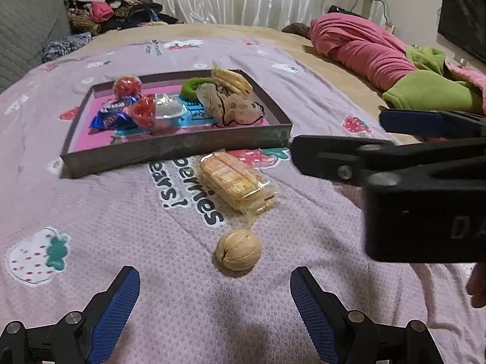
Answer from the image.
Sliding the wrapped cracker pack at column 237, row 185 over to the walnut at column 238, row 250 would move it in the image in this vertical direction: down.
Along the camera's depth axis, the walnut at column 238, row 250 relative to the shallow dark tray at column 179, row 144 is closer.
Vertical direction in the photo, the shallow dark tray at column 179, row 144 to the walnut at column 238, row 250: down.
